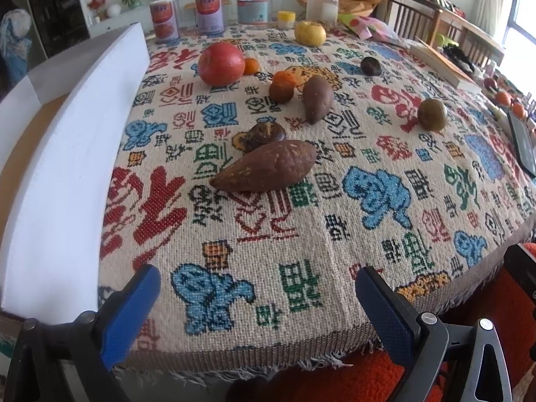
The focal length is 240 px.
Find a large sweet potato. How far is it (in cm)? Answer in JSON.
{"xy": [264, 171], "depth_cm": 18.1}
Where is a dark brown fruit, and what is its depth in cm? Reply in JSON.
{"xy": [263, 133], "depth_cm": 21.8}
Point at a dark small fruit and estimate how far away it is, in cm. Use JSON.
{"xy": [370, 65], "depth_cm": 33.0}
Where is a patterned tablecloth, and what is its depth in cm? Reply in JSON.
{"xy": [298, 252], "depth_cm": 17.5}
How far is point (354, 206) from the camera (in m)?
0.196
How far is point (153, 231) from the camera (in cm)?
18.6
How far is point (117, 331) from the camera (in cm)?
6.2
